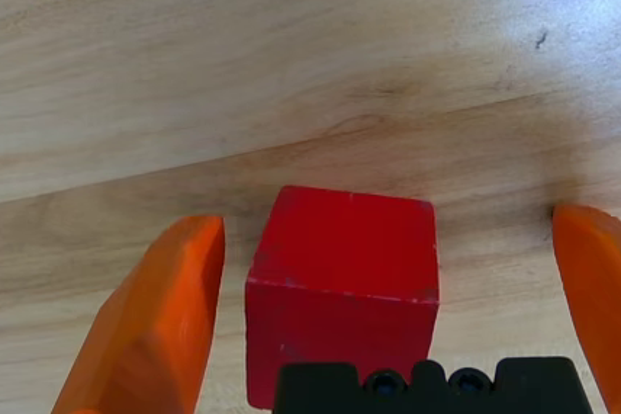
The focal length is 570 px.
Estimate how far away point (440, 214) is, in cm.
15.0
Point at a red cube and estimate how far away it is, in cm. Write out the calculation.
Position in the image: (344, 282)
Opposite edges: (245, 297), (438, 297)
Size in pixels = 438 - 245 = 193 px
Real size ≈ 3.8 cm
Depth = focal length × real size / size in pixels = 570 × 3.8 / 193 = 11.2 cm
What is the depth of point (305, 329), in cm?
11.6
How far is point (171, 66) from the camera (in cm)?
13.6
